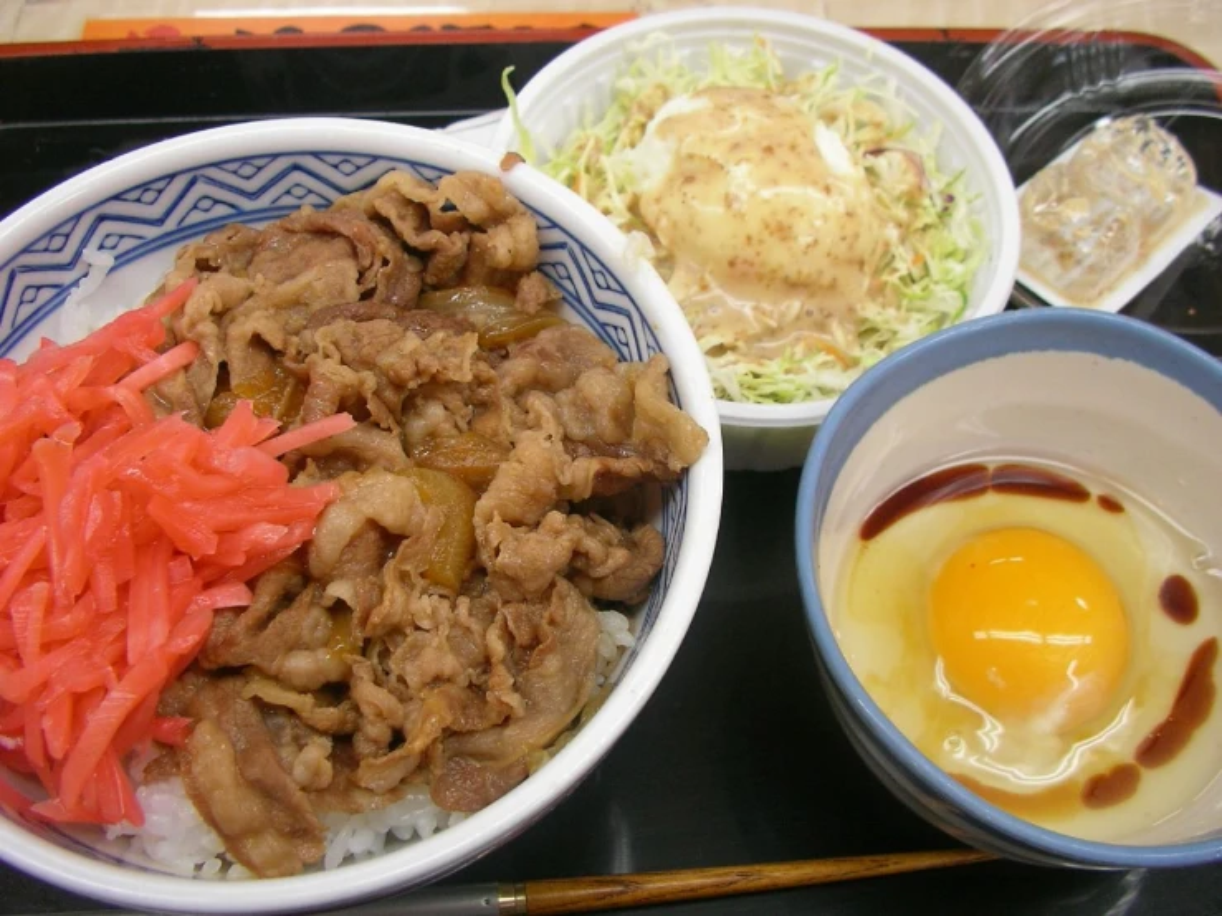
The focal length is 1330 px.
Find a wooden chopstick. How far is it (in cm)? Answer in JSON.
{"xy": [645, 883], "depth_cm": 25.7}
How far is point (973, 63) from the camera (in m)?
0.371
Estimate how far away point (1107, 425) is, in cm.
26.7
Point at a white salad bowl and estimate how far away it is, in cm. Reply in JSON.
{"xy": [796, 52], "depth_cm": 36.1}
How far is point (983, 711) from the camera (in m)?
0.261
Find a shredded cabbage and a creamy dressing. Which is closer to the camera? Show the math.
Shredded cabbage: at (870, 143), depth ~ 35.0 cm
Creamy dressing: at (758, 220), depth ~ 31.6 cm
Comparison: 31.6 < 35.0
Answer: creamy dressing
